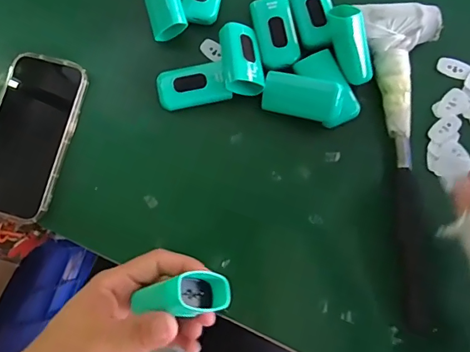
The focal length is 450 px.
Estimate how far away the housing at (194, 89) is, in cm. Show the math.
Edges: (157, 93), (223, 80)
Physical size ≈ 6.2 cm
Size in the image = sqrt((223 - 157)^2 + (93 - 80)^2) = 67 px
Distance = focal length * physical size / size in the image = 450 * 6.2 / 67 = 41.6 cm
